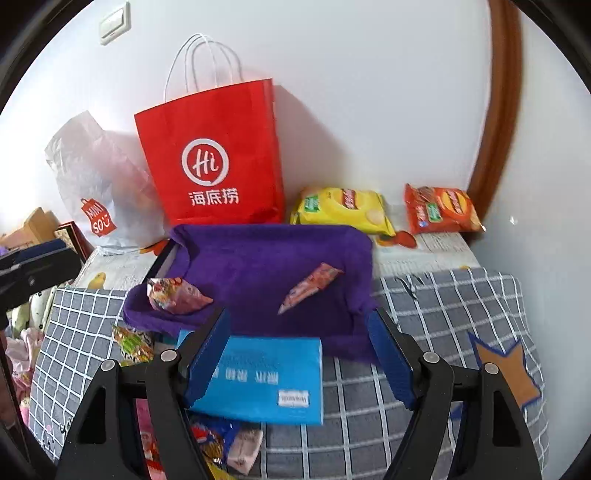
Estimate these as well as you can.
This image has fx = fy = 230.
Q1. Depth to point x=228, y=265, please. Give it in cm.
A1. 36.1

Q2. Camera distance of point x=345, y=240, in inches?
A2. 14.4

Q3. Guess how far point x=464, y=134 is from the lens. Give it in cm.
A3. 35.3

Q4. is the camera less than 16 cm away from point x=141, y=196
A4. No

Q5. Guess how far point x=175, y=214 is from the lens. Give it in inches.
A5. 15.3

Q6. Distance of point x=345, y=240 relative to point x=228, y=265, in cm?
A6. 19.5

